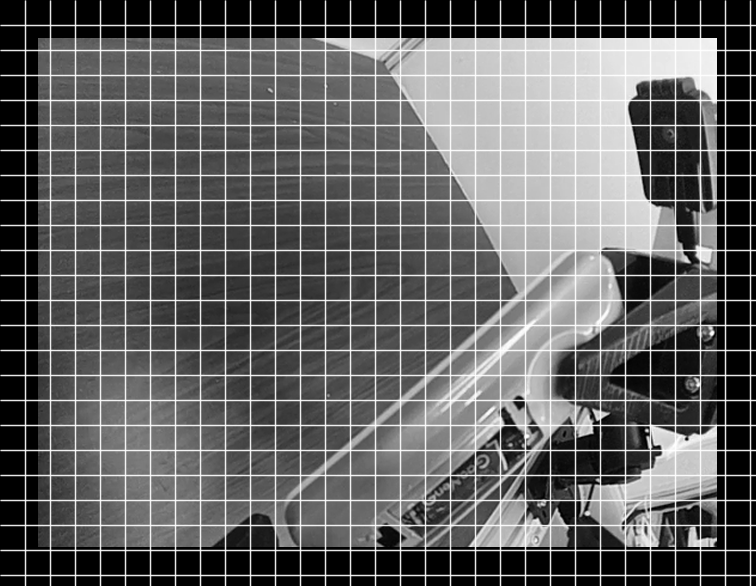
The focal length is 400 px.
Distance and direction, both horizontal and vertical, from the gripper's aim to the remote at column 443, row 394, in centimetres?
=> Right 1 cm, then up 3 cm.
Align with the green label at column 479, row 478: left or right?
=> Right.
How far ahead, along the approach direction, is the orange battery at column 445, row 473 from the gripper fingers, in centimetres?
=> 2 cm.
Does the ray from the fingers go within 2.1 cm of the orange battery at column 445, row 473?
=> Yes.
